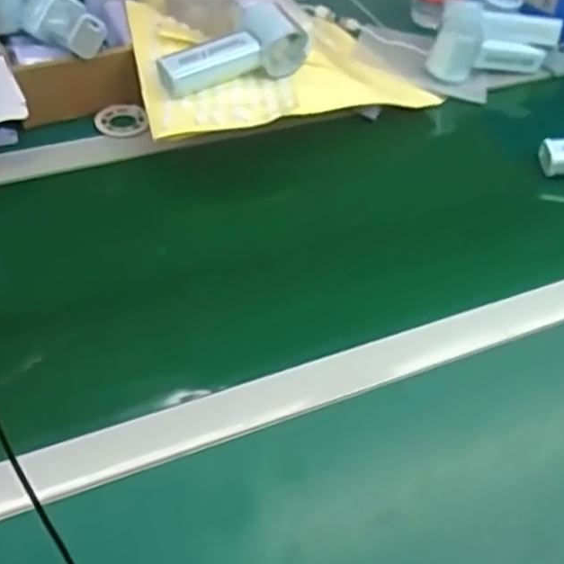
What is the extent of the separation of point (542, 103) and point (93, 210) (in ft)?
2.018

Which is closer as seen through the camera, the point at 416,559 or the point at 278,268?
the point at 416,559

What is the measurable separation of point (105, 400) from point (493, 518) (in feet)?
1.691

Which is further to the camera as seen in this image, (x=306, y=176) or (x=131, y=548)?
(x=306, y=176)

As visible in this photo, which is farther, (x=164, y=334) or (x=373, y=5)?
(x=373, y=5)

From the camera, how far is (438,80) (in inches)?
34.67

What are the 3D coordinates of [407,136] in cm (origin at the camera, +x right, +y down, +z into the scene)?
(16.1, -18.6, 88.7)

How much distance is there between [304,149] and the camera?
2.777 ft

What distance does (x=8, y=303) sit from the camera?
2.574 ft

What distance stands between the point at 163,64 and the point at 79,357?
0.369 m

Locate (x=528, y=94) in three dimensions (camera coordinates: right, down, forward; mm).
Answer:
(333, -253, 938)

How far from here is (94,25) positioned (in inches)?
27.29

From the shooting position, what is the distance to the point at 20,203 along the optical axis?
75.7 centimetres

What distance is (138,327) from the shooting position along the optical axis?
2.827ft

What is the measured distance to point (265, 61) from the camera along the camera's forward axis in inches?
28.37

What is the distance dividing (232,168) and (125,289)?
0.195 meters

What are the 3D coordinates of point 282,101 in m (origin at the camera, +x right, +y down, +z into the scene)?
(0.001, -0.183, 0.701)

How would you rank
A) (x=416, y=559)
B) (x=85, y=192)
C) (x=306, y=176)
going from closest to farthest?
(x=416, y=559), (x=85, y=192), (x=306, y=176)

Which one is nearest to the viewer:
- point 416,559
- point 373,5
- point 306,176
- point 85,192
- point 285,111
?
point 416,559

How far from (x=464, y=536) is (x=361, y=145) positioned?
494mm

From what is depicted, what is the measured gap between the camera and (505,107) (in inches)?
36.46

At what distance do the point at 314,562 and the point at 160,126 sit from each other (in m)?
0.417

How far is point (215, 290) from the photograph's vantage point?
88.3 cm
